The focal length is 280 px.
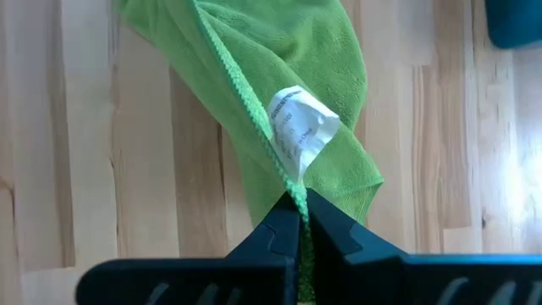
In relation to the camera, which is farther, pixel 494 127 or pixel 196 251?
pixel 494 127

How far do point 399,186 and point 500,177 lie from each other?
120 mm

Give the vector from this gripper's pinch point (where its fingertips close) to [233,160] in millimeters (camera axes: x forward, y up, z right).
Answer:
(149, 12, -48)

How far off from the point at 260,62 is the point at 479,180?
0.27 metres

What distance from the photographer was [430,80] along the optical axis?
0.28 meters

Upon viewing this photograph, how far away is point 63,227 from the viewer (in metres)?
0.24

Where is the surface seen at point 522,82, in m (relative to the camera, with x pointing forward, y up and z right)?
(0.299, 0.079, 0.275)

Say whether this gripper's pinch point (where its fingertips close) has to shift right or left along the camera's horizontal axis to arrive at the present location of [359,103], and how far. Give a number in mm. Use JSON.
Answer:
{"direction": "right", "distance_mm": 73}

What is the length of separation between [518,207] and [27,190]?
0.49 m

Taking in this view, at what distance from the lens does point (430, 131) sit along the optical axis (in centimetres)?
28.5

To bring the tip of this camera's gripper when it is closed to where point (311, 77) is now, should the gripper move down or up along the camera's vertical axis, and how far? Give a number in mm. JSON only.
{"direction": "up", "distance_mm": 90}

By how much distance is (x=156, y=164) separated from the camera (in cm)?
25.0

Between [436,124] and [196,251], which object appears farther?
[436,124]

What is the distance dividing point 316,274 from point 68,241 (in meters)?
0.26

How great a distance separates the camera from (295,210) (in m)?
0.08

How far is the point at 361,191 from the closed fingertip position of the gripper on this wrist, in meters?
0.17

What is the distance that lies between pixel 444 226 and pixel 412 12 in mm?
227

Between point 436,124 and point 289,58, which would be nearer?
point 289,58

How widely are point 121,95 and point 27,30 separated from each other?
0.09 metres

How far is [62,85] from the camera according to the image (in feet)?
0.79

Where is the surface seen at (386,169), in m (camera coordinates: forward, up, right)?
(0.279, -0.016, 0.116)

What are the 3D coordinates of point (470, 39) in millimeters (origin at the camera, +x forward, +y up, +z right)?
(291, 123, 212)

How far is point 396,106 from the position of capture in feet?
0.92

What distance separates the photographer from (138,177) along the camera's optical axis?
0.25 metres

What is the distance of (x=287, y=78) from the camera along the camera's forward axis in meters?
0.24
